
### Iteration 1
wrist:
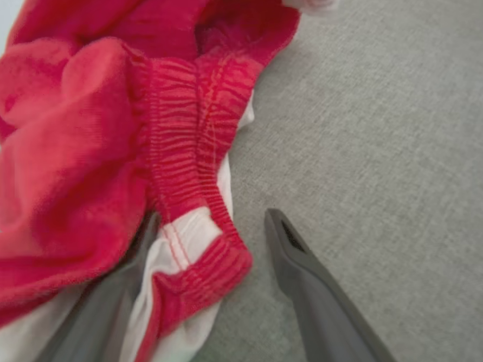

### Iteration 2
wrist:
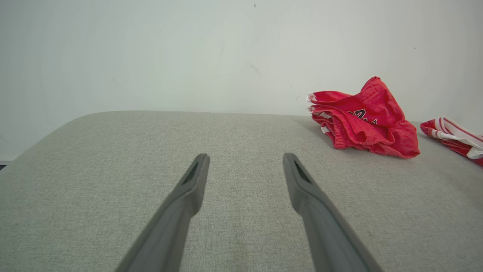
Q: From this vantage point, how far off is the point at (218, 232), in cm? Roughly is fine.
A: The point at (218, 232) appears at a camera distance of 19 centimetres.
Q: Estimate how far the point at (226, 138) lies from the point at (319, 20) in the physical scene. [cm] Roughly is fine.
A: A string stretched from the point at (319, 20) to the point at (226, 138) would measure 50 centimetres.
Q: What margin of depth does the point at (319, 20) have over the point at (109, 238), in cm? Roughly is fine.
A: The distance from the camera to the point at (319, 20) minus the distance to the point at (109, 238) comes out to 37 centimetres.
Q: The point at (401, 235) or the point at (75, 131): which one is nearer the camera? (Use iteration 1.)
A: When the point at (401, 235) and the point at (75, 131) are compared by distance to the camera, the closer is the point at (75, 131).
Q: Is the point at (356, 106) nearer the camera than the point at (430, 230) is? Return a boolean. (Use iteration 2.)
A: false
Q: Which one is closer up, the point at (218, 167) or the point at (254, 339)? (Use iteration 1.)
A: Of the point at (218, 167) and the point at (254, 339), the lower depth value goes to the point at (254, 339).
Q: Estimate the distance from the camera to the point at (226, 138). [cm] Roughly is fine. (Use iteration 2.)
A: Seen from the camera, the point at (226, 138) lies at a depth of 34 centimetres.
